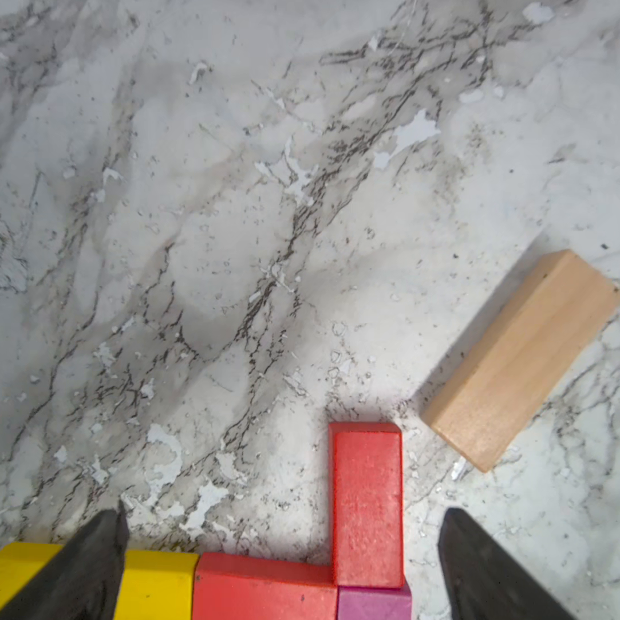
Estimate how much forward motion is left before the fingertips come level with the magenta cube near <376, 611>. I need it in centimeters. 2.7 cm in the pointing direction.
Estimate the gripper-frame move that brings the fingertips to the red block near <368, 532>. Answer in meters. The TCP reaches the red block near <368, 532> after a tool-frame translation of 0.040 m right, 0.064 m down and 0.042 m forward.
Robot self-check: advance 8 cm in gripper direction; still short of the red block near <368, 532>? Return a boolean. False
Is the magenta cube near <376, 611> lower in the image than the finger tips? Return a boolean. True.
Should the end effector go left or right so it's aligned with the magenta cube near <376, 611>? Confirmed: right.
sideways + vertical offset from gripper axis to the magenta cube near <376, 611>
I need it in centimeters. The gripper should go 4.3 cm right and 9.0 cm down.
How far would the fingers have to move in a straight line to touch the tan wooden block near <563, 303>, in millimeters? My estimate: 143 mm.
